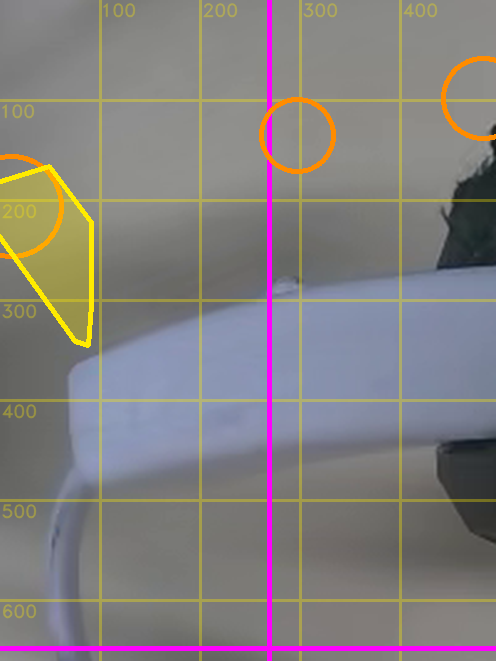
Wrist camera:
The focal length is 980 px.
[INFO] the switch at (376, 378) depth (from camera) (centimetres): 8
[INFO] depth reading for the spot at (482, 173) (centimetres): 8
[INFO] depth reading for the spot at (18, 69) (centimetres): 29
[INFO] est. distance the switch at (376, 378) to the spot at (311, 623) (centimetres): 11
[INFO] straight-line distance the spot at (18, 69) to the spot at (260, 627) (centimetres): 18
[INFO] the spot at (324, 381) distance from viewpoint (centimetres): 8
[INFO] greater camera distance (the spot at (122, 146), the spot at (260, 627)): spot at (122, 146)
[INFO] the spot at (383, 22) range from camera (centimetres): 19
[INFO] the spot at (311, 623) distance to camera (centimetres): 18
